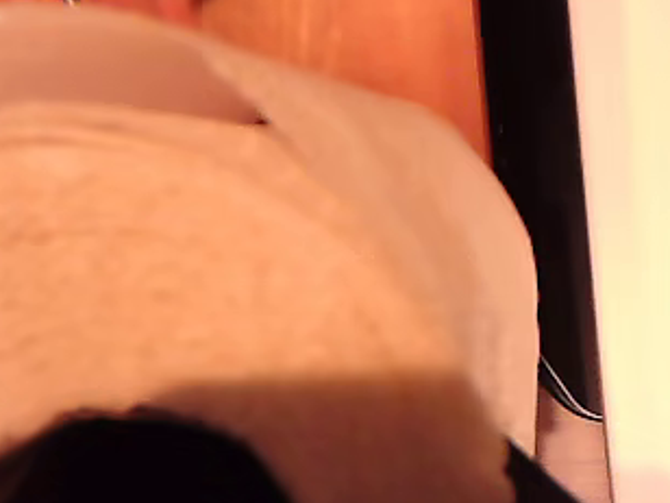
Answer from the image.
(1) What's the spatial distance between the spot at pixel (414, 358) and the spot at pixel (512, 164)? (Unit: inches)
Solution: 8.8 inches.
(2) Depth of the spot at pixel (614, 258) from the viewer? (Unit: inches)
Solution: 11.3 inches.
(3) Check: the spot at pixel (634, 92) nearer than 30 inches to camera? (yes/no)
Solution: Yes.
